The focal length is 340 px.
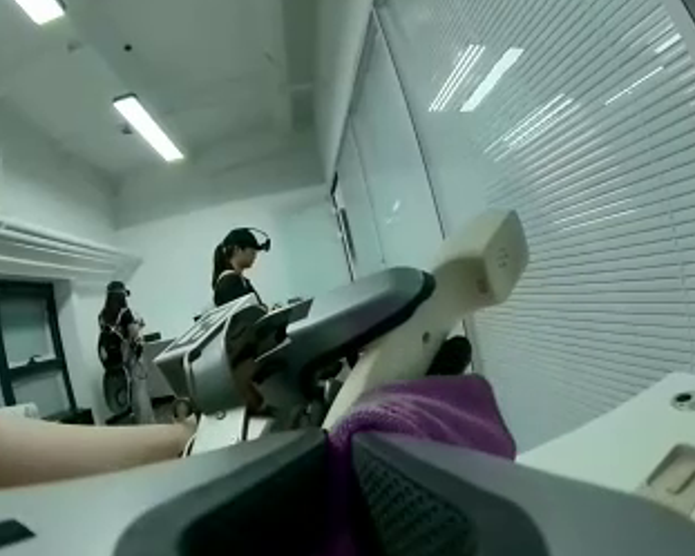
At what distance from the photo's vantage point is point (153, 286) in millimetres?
4371

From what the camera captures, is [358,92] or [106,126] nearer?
[358,92]

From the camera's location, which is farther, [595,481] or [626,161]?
[626,161]

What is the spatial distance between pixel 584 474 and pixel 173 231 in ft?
16.55

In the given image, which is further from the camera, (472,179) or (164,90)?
(164,90)

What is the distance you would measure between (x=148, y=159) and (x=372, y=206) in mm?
3631

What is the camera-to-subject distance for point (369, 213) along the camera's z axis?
2.69 metres

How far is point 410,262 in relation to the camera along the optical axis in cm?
193.2

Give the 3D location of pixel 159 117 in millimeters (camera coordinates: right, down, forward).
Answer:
(-2239, -1914, 3452)

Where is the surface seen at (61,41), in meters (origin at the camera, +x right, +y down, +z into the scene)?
(-2.291, -1.887, 1.830)

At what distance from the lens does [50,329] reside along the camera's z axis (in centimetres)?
309.8

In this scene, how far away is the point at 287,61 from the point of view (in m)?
3.22

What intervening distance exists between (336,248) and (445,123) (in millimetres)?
3533

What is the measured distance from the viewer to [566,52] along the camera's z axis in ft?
1.83

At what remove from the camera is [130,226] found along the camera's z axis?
438.5 cm

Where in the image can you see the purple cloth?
[427, 411]

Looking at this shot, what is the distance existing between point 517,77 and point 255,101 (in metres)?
3.85

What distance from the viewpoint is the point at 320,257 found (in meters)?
4.62
